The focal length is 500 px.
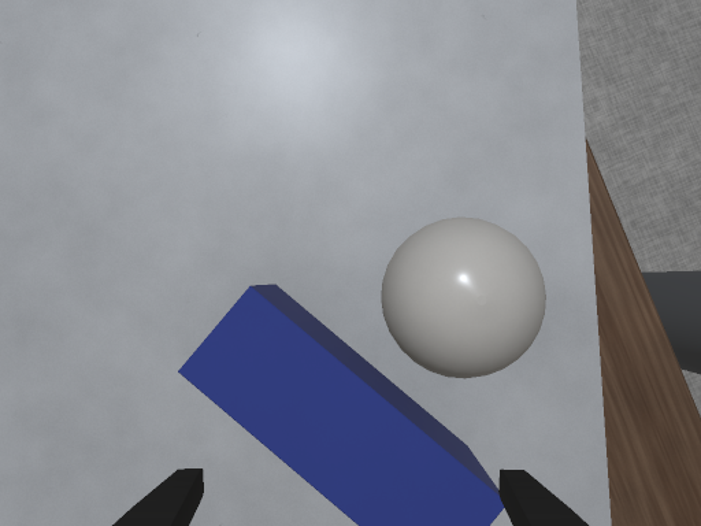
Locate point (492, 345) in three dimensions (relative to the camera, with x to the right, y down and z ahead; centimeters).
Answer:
(5.1, 3.0, 18.0)

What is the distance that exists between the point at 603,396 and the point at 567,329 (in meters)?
0.037

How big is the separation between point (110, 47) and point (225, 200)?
0.314 ft

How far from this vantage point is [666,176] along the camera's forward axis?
0.886m

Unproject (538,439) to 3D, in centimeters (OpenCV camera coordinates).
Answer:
(9.1, 8.5, 24.0)

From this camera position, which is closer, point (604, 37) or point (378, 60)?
point (378, 60)

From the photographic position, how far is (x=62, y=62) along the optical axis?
0.246 metres

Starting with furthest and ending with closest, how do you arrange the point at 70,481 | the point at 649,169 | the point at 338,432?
the point at 649,169 > the point at 70,481 > the point at 338,432

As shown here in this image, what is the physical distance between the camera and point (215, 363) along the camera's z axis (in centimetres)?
17.9

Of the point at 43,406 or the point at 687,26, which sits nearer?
the point at 43,406

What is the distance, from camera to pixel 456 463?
0.178 meters

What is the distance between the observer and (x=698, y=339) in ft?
1.236

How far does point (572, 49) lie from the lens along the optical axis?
0.808ft

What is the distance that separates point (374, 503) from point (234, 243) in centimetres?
13.3

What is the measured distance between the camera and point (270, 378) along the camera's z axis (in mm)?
179

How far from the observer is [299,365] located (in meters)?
0.179

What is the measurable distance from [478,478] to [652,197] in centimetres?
88.2
